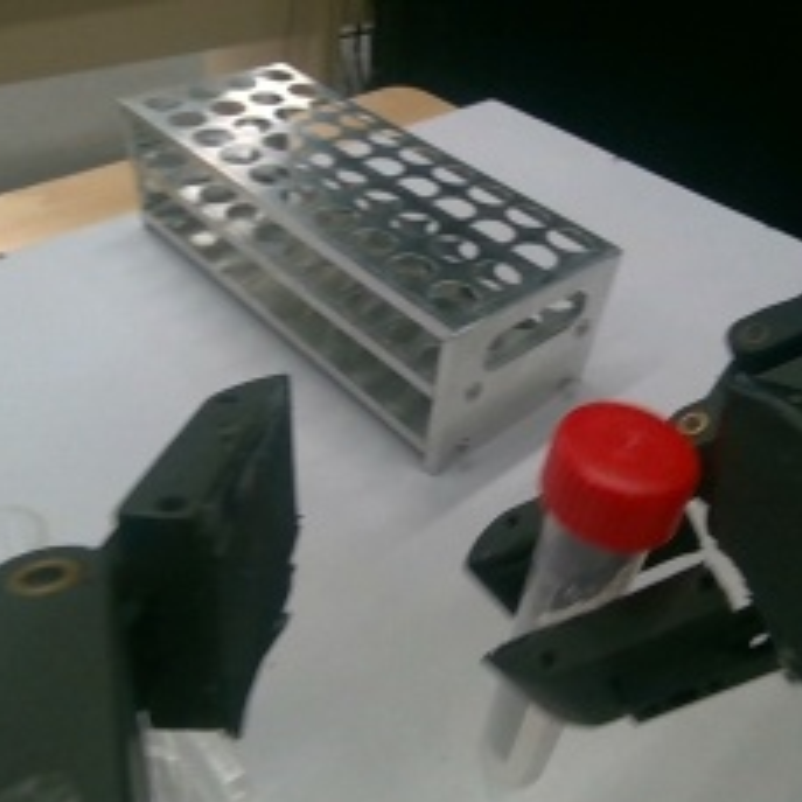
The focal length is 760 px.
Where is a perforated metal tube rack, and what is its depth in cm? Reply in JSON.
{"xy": [415, 271], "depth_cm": 29.4}
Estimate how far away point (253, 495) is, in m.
0.081
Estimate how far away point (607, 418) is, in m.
0.110
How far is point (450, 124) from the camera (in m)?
0.576
